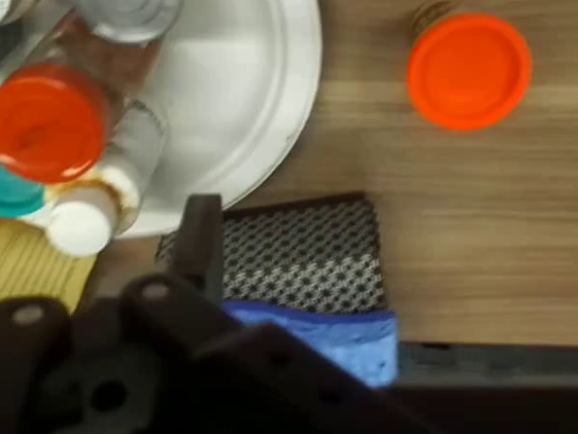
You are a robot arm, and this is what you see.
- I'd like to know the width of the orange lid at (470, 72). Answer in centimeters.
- It's about 5.4cm across.
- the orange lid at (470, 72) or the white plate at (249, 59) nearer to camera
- The orange lid, it seems.
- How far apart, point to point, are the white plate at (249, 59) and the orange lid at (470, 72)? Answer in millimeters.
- Around 110mm.
